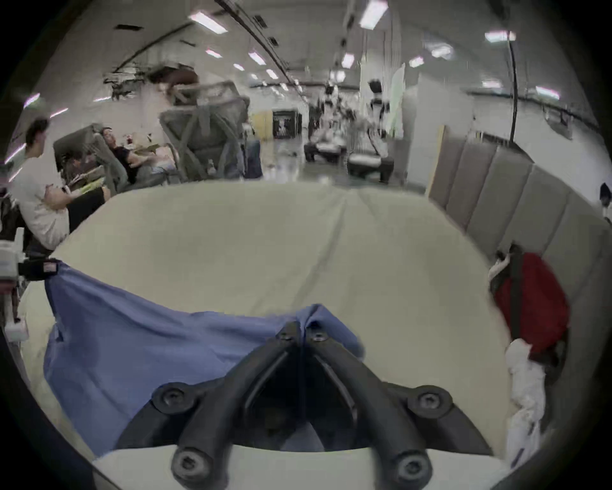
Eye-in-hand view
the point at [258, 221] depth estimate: 504 mm.
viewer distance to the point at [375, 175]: 2410 mm.
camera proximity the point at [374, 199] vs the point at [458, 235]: The point at [458, 235].
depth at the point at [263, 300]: 298 mm.
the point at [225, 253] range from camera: 388 mm.
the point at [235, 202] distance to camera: 608 mm.
